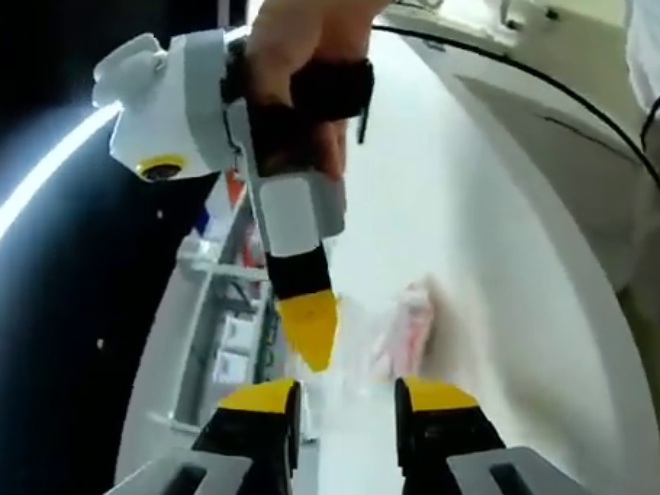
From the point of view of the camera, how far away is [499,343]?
0.13m

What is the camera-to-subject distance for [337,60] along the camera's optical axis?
14.0 cm

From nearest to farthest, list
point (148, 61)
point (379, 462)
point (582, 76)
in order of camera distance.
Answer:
point (148, 61) < point (379, 462) < point (582, 76)

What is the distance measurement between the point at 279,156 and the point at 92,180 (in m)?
2.85

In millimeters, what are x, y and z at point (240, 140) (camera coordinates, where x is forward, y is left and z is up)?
(124, 39, 46)

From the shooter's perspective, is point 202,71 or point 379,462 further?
point 379,462

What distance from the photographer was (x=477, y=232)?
6.76 inches

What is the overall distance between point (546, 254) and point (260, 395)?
0.13 meters

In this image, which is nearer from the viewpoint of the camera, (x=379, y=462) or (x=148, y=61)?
(x=148, y=61)

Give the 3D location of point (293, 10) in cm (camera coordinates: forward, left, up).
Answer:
(11.1, 1.8, 10.9)

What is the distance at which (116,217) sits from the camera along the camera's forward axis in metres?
2.45

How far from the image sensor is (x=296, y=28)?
0.11m

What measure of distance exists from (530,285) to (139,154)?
0.19 meters

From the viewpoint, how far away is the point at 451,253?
0.676 ft

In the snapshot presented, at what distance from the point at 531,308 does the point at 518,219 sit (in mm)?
45

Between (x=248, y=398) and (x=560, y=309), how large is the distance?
123 mm

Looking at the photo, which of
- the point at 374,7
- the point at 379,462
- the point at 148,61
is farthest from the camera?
the point at 379,462

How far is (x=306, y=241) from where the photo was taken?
0.13 meters

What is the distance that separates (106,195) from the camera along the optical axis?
227.4cm

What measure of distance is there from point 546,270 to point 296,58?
0.478ft

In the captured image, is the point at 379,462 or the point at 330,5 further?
the point at 379,462

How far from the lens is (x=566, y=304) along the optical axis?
0.306 ft

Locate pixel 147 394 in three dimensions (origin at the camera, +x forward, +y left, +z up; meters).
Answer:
(2.369, 1.797, -1.419)
